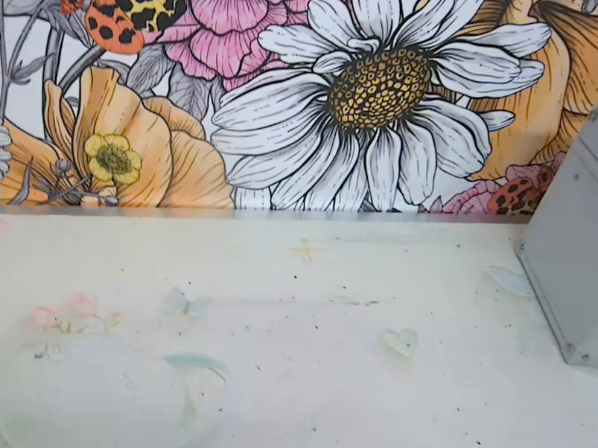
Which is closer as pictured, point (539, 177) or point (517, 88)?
point (517, 88)

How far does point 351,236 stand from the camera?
1.866 ft

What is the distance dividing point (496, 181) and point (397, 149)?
14.1 centimetres

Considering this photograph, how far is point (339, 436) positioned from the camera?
370 millimetres

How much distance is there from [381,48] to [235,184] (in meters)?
0.199

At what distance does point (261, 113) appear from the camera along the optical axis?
54.5 cm

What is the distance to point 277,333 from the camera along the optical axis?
440 mm

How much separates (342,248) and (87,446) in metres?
0.320

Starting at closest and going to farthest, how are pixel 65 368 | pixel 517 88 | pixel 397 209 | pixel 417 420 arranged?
pixel 65 368
pixel 417 420
pixel 517 88
pixel 397 209

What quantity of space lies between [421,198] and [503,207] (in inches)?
4.42

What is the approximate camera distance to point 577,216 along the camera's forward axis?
498 millimetres

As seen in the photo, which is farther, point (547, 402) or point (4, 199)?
point (4, 199)

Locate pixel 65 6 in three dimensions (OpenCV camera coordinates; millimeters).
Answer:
(-212, -180, 455)

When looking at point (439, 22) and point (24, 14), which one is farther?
point (439, 22)

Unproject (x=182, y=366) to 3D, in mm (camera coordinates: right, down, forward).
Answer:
(-97, 109, 392)

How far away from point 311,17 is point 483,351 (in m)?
0.328

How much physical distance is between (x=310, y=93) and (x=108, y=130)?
21.4 centimetres

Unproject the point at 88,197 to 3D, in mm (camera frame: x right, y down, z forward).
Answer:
(-245, -27, 560)

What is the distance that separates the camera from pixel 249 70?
1.700ft

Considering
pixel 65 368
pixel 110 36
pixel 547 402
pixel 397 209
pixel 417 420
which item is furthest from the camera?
pixel 397 209

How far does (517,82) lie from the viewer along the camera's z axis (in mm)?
585

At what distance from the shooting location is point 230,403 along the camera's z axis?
1.226 ft

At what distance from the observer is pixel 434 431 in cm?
38.9
